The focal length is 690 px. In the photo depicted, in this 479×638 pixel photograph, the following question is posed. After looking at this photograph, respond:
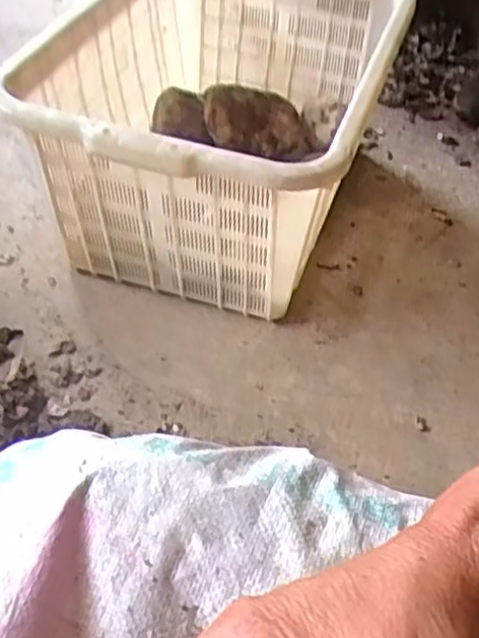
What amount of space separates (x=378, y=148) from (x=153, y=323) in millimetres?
619

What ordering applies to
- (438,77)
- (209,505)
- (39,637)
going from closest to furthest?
(39,637) < (209,505) < (438,77)

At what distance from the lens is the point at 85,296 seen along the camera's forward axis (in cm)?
103.7

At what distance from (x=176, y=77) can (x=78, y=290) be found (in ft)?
1.617

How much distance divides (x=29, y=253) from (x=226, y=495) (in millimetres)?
839

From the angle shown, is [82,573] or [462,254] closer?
[82,573]

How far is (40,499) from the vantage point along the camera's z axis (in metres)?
0.344

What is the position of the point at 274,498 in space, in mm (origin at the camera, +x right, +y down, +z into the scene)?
(17, 88, 336)

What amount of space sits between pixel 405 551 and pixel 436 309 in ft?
2.820

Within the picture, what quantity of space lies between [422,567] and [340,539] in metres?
0.137

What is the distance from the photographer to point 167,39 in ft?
4.166

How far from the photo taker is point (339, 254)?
1112mm

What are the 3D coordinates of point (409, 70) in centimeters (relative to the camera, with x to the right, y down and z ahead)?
(37.4, -54.4, 154.2)

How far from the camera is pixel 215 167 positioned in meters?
0.794

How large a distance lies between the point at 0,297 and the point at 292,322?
41.9cm

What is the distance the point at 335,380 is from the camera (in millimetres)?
927

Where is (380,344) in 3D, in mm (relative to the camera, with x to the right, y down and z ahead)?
(201, 36, 981)

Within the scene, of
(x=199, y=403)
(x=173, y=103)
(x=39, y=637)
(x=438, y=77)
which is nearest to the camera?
(x=39, y=637)

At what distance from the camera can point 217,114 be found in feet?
3.892

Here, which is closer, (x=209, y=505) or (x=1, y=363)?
(x=209, y=505)

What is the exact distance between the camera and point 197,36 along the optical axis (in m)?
1.318

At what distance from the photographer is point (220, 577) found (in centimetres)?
31.5

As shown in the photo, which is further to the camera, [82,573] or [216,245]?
[216,245]
